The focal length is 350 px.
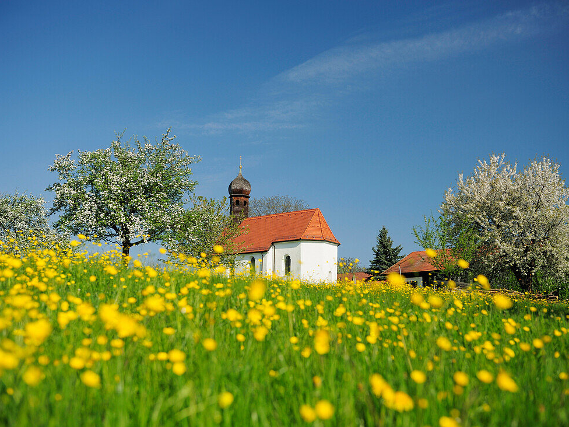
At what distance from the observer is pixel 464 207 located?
26.8 meters

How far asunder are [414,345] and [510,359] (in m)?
0.99

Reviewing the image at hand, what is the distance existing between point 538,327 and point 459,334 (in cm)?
110

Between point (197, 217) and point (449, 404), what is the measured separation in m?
25.7

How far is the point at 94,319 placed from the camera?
106 inches

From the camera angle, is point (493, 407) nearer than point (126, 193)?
Yes

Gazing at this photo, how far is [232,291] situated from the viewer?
197 inches

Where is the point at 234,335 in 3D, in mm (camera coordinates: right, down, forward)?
(-477, 1164, 3353)

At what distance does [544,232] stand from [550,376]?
26102 mm

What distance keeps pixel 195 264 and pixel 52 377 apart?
15.4ft

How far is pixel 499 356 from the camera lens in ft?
10.6

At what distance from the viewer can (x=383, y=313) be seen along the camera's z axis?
14.5 feet

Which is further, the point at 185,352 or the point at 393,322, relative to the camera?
the point at 393,322

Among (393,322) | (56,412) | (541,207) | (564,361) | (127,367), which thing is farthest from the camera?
(541,207)

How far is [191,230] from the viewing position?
25959 millimetres

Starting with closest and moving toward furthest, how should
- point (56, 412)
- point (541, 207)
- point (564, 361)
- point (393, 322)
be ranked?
point (56, 412) < point (564, 361) < point (393, 322) < point (541, 207)

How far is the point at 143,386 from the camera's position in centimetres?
225

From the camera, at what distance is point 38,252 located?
25.6 ft

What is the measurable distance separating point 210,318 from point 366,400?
1620 millimetres

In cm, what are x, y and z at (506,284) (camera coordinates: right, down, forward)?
(1673, 540, 2638)

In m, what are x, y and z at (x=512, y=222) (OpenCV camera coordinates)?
(15.88, 0.64, 24.40)

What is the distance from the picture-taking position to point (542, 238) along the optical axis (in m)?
23.8

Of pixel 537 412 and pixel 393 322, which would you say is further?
pixel 393 322
